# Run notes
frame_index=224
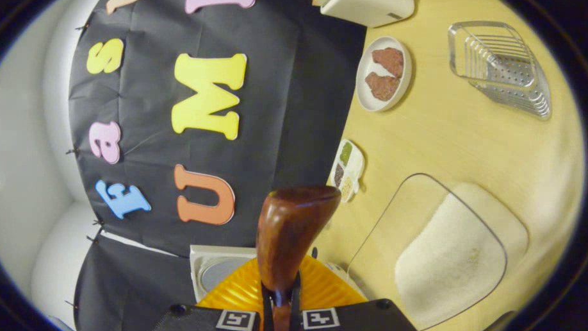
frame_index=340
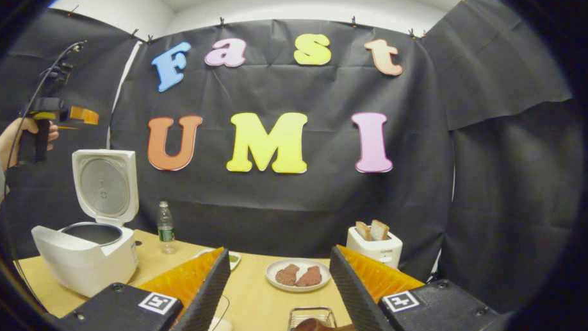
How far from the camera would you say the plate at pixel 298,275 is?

558 millimeters

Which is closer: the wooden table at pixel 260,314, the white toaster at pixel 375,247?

the wooden table

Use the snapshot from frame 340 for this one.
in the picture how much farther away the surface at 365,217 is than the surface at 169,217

219 millimeters

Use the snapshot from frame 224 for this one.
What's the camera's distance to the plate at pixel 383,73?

427 millimeters

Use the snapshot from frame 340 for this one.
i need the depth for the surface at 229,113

912 millimeters

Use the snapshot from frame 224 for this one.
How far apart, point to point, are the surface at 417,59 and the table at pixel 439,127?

175 millimeters

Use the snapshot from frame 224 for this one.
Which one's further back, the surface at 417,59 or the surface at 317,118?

the surface at 317,118

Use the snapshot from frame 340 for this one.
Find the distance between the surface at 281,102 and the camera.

925 millimeters

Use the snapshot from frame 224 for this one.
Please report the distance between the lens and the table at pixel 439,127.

277 millimeters

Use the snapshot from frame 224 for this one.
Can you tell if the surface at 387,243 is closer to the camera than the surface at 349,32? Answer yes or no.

yes

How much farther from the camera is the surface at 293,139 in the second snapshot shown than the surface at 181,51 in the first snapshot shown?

331 millimeters

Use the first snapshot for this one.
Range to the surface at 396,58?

359 millimeters

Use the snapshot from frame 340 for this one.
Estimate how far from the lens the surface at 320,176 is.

873 millimeters

